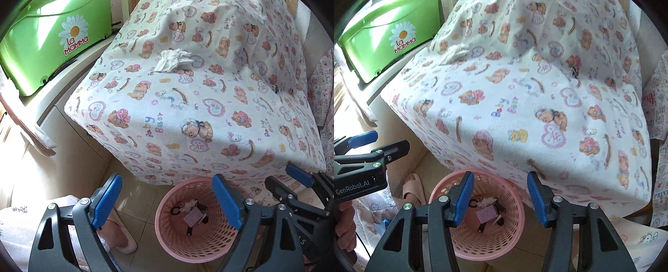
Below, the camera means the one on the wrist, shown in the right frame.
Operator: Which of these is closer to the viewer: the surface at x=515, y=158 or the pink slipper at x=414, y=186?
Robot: surface at x=515, y=158
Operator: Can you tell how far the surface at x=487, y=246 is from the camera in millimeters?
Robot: 274
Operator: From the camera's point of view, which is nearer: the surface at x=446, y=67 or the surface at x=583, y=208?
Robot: surface at x=583, y=208
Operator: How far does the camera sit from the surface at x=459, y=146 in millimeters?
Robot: 172
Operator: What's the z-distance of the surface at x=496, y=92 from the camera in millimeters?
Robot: 156
